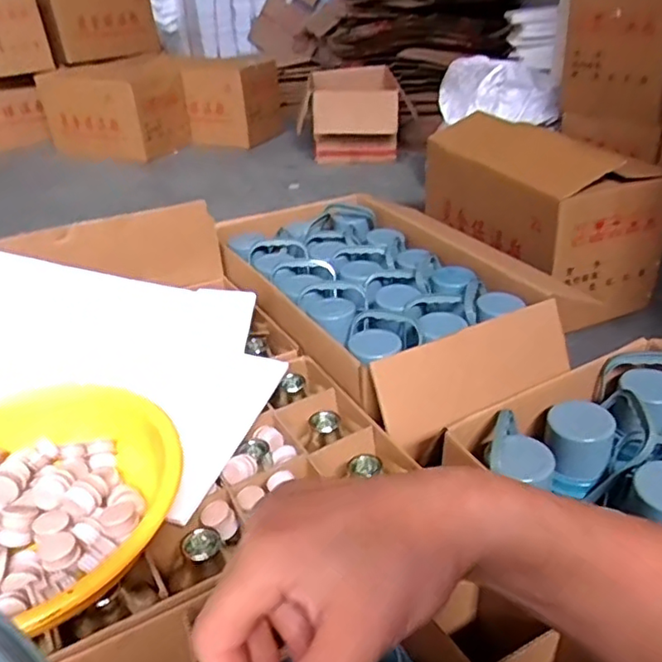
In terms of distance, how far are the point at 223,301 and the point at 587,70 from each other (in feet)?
5.655

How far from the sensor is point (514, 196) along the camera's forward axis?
5.242 feet

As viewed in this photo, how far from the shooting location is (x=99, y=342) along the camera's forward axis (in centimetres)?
103.8

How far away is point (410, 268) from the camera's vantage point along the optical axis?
1229 mm

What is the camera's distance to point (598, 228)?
60.29 inches

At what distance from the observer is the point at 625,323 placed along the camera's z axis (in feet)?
5.706

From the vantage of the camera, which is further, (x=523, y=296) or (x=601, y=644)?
(x=523, y=296)

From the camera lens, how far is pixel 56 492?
73.1 cm

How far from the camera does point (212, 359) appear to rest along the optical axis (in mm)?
1021

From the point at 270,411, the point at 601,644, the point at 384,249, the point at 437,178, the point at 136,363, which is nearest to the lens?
the point at 601,644

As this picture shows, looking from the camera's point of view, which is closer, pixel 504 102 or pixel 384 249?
pixel 384 249

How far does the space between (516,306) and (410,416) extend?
0.917 ft

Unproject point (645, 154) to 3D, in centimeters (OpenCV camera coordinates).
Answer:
(114.6, -64.4, 220.3)

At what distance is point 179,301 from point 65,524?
46.0cm

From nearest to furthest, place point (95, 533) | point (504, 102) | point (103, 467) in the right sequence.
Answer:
1. point (95, 533)
2. point (103, 467)
3. point (504, 102)

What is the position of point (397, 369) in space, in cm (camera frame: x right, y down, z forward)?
(12.1, 6.9, 110.8)

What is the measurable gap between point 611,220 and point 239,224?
3.057ft

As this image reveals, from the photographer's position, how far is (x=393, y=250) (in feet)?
4.358

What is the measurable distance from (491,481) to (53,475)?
64.2 cm

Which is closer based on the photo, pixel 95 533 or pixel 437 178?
pixel 95 533

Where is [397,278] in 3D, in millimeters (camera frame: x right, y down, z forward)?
(130, -102, 1201)

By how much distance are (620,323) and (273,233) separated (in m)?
1.049

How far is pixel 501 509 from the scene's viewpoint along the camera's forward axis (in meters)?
0.233
